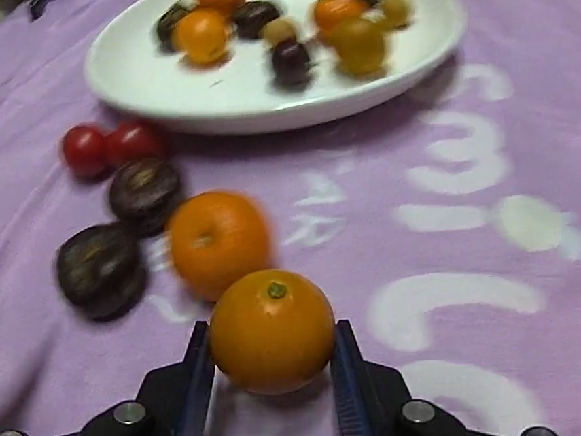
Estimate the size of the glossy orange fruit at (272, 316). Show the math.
Physical size ~ 3.4 cm
Opposite edges: (269, 395), (274, 269)
Size in pixels = sqrt((274 - 269)**2 + (395 - 269)**2) = 126 px
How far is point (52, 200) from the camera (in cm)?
21.4
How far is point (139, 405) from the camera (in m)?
0.077
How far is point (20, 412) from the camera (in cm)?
13.7
